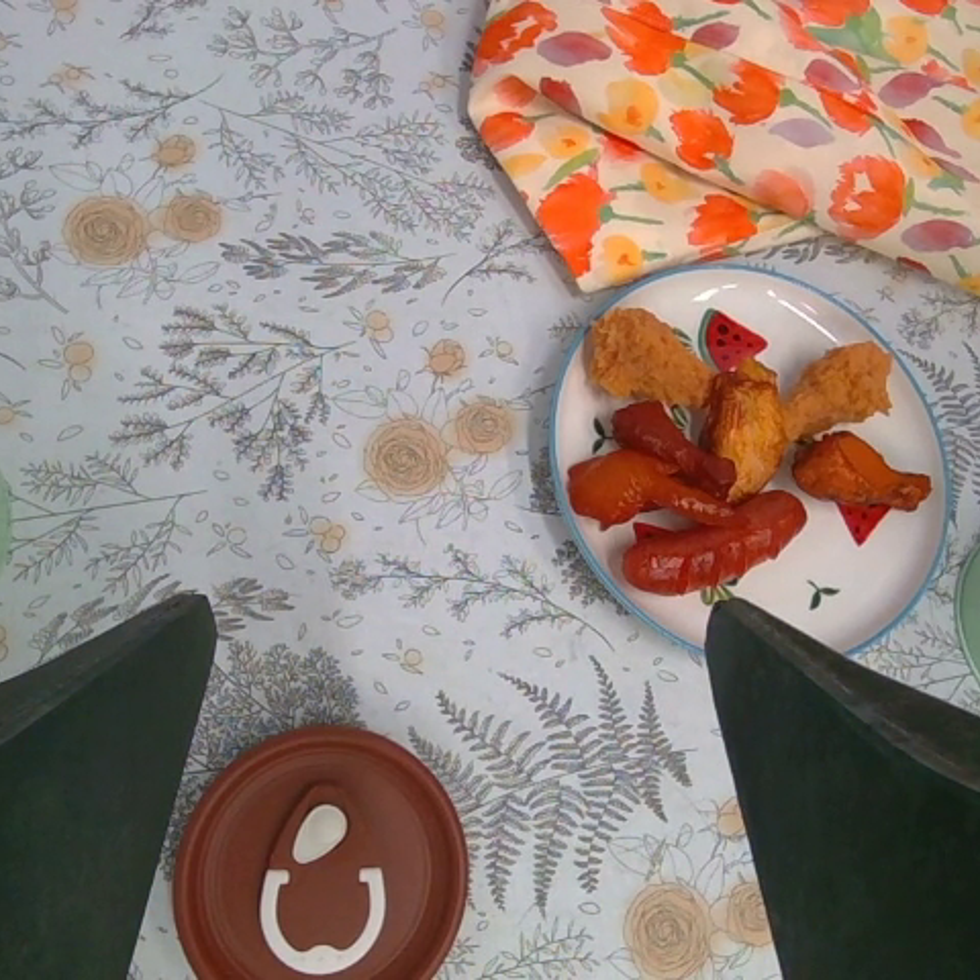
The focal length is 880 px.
(1) Pulling the dark red lid seen at <280, 919> to centre it in the picture: is the leading edge its right or left side?
Solution: right
(2) Using only one horizontal arrow key, which one, left or right, walks a crosshair from the dark red lid seen at <280, 919> onto the food seen at <676, 562>?
Solution: right
(3) If the left and right halves of the photo were swapped, would the food seen at <676, 562> end up in the left half?
Solution: yes
(4) If I push the white plate seen at <840, 586> from its right side, will it move toward the centre or away from the centre of the photo?
Solution: toward the centre
